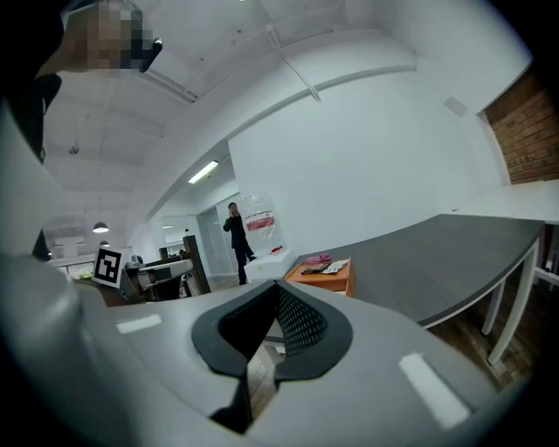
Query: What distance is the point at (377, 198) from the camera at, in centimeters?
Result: It's roughly 77.3 cm from the lens.
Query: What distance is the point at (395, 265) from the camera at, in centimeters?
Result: It's roughly 38.9 cm from the lens.
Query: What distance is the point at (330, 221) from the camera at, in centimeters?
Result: It's roughly 91.3 cm from the lens.
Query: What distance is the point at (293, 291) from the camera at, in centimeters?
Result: It's roughly 8.8 cm from the lens.
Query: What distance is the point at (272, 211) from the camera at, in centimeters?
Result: It's roughly 91.3 cm from the lens.
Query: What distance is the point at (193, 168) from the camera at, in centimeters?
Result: It's roughly 155.8 cm from the lens.
